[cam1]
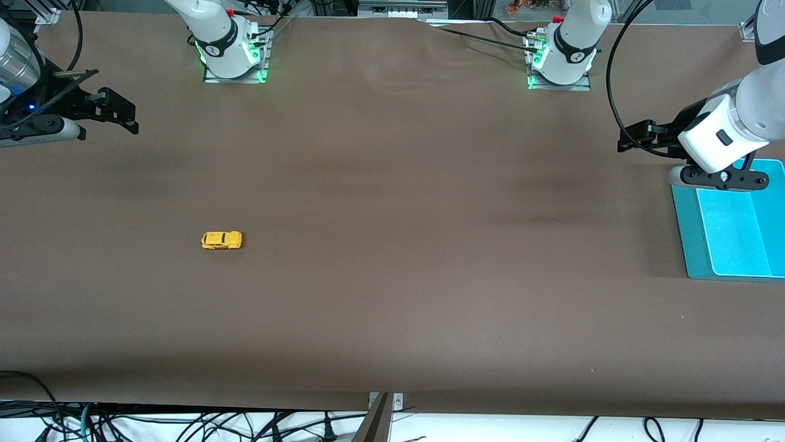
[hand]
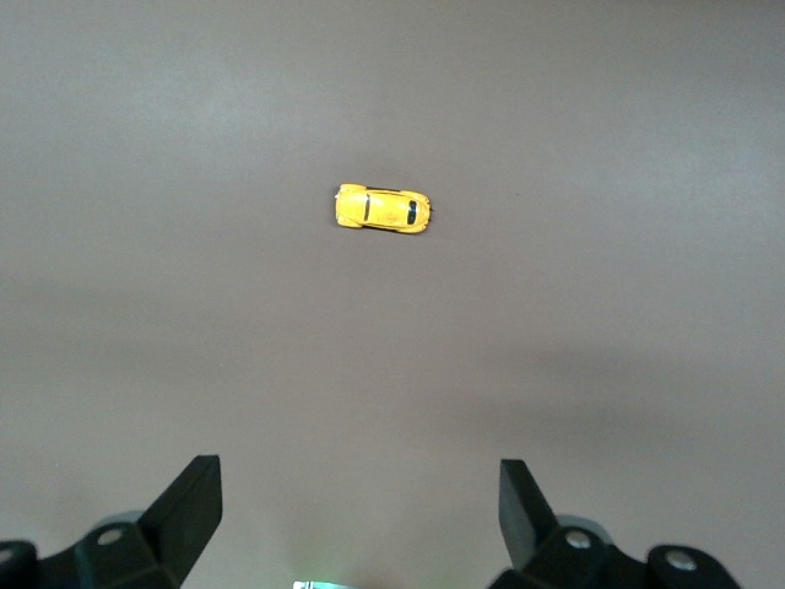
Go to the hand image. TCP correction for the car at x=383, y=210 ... 0.0 in to the right, 4.4 in up
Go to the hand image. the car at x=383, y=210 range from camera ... 20.4 in
